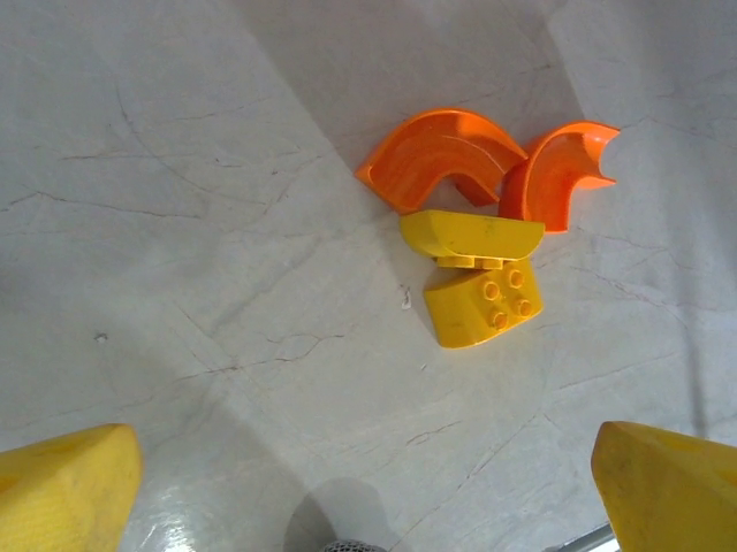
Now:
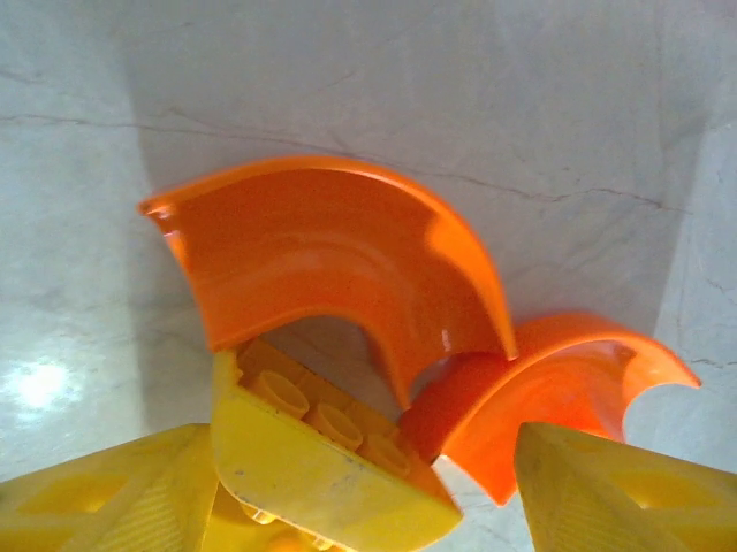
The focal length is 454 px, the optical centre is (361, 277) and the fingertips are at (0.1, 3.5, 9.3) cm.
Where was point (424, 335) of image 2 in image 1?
[488, 169]
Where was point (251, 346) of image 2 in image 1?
[422, 207]
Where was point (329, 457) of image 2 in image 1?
[481, 220]
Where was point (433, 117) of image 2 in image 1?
[433, 85]
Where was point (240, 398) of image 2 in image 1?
[436, 213]
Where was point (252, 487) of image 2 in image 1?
[459, 246]
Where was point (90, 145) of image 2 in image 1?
[324, 164]
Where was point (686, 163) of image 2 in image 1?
[548, 42]
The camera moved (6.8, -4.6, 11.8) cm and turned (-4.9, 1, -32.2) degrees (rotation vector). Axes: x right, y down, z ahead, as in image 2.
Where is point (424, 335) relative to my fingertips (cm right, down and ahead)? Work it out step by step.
In image 1: (488, 169)
Lens distortion: small
Without the rotation = (488, 169) rotated by (4.9, -1, 32.2) degrees = (531, 214)
Parallax in y = 214 - 335 = -121 px
Pixels from centre = 214 - 277 = -63 px
Depth = (focal length × move down - pixels from centre × move ahead) / parallax = (454 × (-4.6) - (-63) × 11.8) / (-121) = (-2088.4 - (-743.4)) / (-121) = -1345 / (-121) = 11.1 cm
Right of the camera = (x - centre x) × depth / focal length = (424 - 361) × 11.1 / 454 = 1.5 cm
Down from the camera = (y - centre y) × depth / focal length = (335 - 277) × 11.1 / 454 = 1.4 cm
From the fingertips = (right, down, depth) - fingertips = (1.5, 1.4, 11.1) - (0.1, 3.5, 9.3) = (1.4, -2.1, 1.8) cm
Between the fingers? no
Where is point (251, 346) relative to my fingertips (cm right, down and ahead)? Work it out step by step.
In image 1: (422, 207)
Lens distortion: small
Without the rotation = (422, 207) rotated by (4.9, -1, 32.2) degrees = (454, 211)
Parallax in x = 454 - 251 = 203 px
Pixels from centre = 454 - 361 = 93 px
Depth = (focal length × move right - pixels from centre × move ahead) / parallax = (454 × 6.8 - 93 × 11.8) / 203 = (3087.2 - 1097.4) / 203 = 1989.8 / 203 = 9.8 cm
Right of the camera = (x - centre x) × depth / focal length = (251 - 361) × 9.8 / 454 = -2.4 cm
Down from the camera = (y - centre y) × depth / focal length = (346 - 277) × 9.8 / 454 = 1.5 cm
From the fingertips = (right, down, depth) - fingertips = (-2.4, 1.5, 9.8) - (0.1, 3.5, 9.3) = (-2.5, -2.0, 0.5) cm
Between the fingers? maybe
